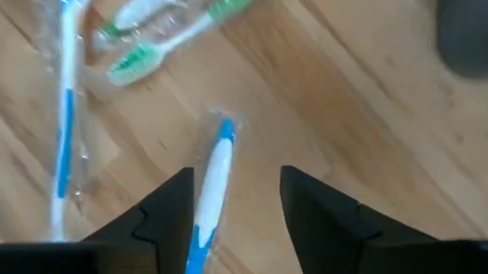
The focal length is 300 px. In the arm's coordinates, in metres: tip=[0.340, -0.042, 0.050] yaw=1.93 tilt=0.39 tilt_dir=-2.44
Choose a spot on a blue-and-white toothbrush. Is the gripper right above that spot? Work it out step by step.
Blue-and-white toothbrush: pixel (211, 202)
Going straight down, the gripper lands at: (246, 158)
Error right in the picture ~ -0.020 m
Error up in the picture ~ -0.024 m
Picture right, in the arm's axes = (cos(yaw), sin(yaw)) = (cos(1.93), sin(1.93)) = (-0.352, 0.936)
Picture up, in the arm's axes = (-sin(yaw), cos(yaw)) = (-0.936, -0.352)
Move = error right * picture right + error up * picture up = -0.020 * (-0.352, 0.936) + (-0.024) * (-0.936, -0.352) = (0.030, -0.010) m
Goal = tip + move = (0.340, -0.042) + (0.030, -0.010) = (0.370, -0.052) m
Length of the move = sqrt(0.030**2 + (-0.010)**2) = 0.032 m
Lined up (within 0.02 m)? 0.032 >= 0.02, so no
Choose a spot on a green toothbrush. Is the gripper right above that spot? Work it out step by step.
Green toothbrush: pixel (141, 61)
Going straight down, the gripper lands at: (246, 158)
Error right in the picture ~ -0.057 m
Error up in the picture ~ 0.053 m
Picture right, in the arm's axes = (cos(yaw), sin(yaw)) = (cos(1.93), sin(1.93)) = (-0.352, 0.936)
Picture up, in the arm's axes = (-sin(yaw), cos(yaw)) = (-0.936, -0.352)
Move = error right * picture right + error up * picture up = -0.057 * (-0.352, 0.936) + 0.053 * (-0.936, -0.352) = (-0.030, -0.072) m
Goal = tip + move = (0.340, -0.042) + (-0.030, -0.072) = (0.310, -0.114) m
Length of the move = sqrt((-0.030)**2 + (-0.072)**2) = 0.078 m
Lined up (within 0.02 m)? 0.078 >= 0.02, so no
